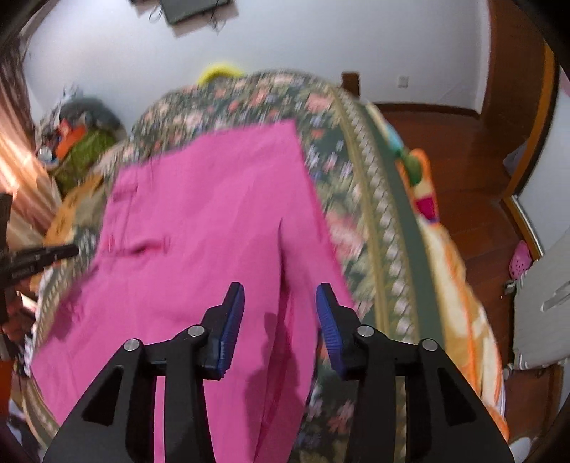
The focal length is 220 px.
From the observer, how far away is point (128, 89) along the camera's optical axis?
970 millimetres

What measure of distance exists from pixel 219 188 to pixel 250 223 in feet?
0.247

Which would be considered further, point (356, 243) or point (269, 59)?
point (269, 59)

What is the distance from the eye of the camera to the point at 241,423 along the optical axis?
110mm

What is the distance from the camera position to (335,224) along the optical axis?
0.224 meters

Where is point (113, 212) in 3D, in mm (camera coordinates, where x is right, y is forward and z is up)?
(-257, 266, 38)

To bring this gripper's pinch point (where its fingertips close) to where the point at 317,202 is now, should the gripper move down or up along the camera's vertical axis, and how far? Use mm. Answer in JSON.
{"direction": "up", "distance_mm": 74}

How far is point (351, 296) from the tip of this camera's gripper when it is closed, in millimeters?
81

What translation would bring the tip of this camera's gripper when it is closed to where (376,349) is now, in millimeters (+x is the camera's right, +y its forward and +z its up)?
(33, -65, -3)

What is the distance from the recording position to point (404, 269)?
182 mm

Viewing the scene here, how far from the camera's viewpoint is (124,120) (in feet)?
3.795

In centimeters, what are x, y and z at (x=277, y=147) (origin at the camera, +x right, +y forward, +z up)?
(-0.3, 28.3, 12.2)

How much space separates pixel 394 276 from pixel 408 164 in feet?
0.517

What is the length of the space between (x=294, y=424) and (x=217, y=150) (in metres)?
0.335

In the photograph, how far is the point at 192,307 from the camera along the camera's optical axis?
0.577ft

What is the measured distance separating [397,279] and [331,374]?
102 mm

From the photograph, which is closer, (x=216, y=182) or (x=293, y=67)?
(x=216, y=182)

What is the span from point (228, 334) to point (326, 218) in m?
0.176

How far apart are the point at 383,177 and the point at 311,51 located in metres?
1.254

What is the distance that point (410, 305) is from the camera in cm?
16.2

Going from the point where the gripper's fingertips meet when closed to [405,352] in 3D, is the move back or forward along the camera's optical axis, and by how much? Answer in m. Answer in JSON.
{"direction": "back", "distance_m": 0.064}

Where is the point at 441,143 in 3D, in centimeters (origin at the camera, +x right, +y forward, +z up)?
(102.1, 100.9, 58.7)

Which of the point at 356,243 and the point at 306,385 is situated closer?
the point at 306,385

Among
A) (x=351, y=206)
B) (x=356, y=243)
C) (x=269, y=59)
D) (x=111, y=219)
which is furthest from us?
(x=269, y=59)

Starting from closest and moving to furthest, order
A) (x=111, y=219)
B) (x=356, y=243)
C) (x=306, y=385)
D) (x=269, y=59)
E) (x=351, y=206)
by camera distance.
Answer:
1. (x=306, y=385)
2. (x=356, y=243)
3. (x=351, y=206)
4. (x=111, y=219)
5. (x=269, y=59)

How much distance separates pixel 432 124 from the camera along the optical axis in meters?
1.121

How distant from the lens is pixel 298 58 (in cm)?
99.4
